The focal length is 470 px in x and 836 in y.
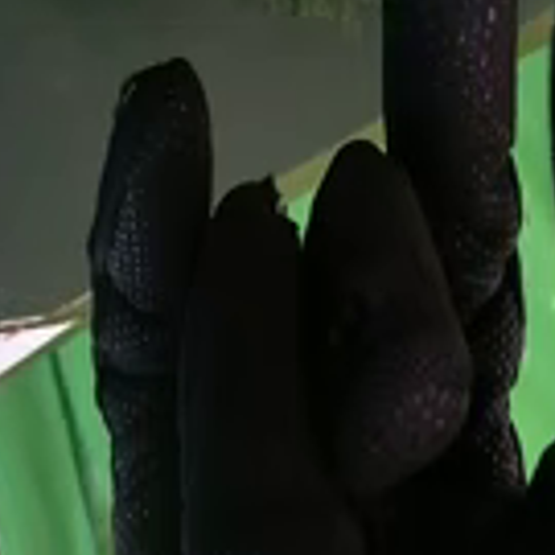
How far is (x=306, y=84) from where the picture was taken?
233mm

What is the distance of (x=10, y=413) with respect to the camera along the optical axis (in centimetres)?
133.0

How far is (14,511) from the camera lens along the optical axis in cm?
132.2

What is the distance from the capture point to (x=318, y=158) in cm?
35.8

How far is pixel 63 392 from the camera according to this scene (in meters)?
1.34

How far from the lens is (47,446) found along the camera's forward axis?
133.7 cm

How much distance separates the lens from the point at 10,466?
4.348ft

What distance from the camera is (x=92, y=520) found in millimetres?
1343

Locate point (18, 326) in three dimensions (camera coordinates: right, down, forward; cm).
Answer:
(-16.1, 1.7, 31.5)

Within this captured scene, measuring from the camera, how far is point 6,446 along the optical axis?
1325 mm
